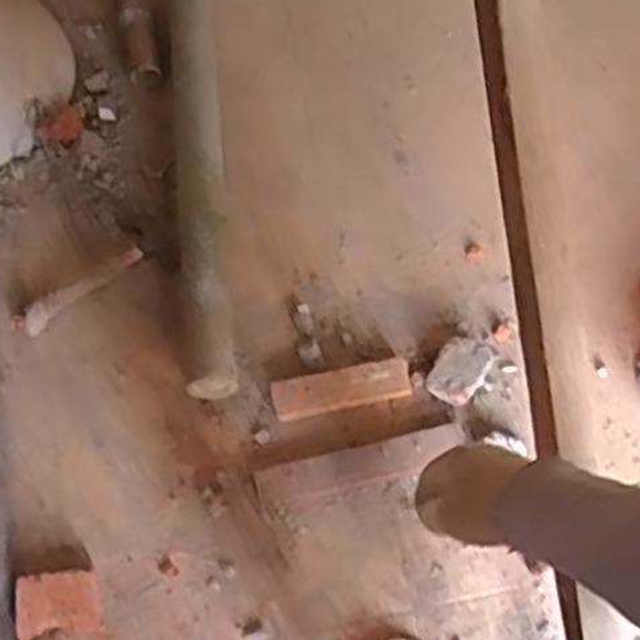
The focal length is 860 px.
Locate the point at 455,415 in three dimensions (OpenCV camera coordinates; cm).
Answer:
(21.6, 15.2, 136.1)

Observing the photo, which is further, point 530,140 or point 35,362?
point 530,140

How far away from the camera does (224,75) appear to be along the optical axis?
155.2cm

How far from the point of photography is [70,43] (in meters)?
1.611

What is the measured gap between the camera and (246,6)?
1620 millimetres

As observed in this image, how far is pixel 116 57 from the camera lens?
159.0cm

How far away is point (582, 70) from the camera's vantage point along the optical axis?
1575 millimetres

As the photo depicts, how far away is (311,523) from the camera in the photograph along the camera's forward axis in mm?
1300

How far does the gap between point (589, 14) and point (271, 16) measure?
60.9cm

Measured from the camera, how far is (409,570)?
4.189 feet

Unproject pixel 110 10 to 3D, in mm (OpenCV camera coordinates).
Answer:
(-391, -580, 1633)

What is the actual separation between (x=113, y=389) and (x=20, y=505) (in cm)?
22.0

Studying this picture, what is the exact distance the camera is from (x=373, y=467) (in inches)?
50.98

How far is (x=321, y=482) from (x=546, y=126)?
75.4 cm

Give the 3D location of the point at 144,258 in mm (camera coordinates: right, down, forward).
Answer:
(-292, -102, 1445)

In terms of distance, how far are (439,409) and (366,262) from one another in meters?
0.288

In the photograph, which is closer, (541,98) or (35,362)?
(35,362)

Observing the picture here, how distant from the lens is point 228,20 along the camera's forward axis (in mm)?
1599

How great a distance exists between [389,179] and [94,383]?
2.016ft

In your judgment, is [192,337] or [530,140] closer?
[192,337]

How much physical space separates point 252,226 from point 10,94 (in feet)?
1.538
